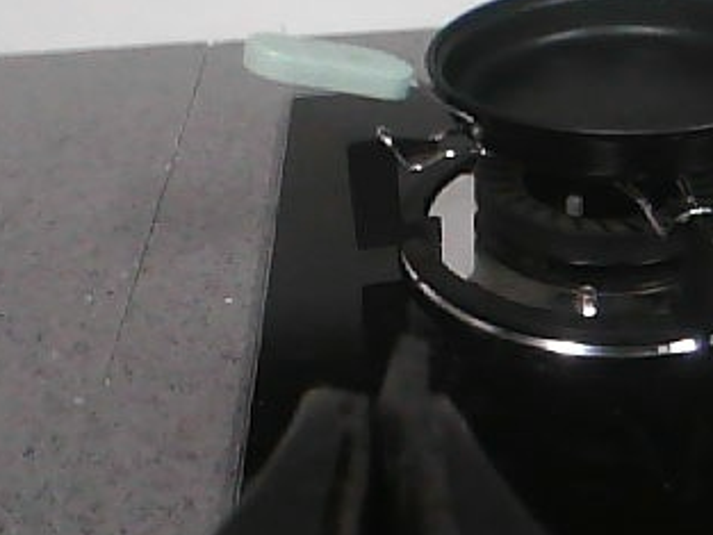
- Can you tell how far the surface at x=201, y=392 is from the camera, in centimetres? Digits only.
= 43.4
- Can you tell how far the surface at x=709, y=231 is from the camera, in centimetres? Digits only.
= 44.4
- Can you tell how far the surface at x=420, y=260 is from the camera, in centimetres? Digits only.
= 46.7
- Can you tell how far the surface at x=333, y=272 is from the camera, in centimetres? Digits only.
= 49.1
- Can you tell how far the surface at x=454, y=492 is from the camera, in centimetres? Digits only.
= 9.5
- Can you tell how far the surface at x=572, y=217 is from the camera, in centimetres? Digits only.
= 44.8
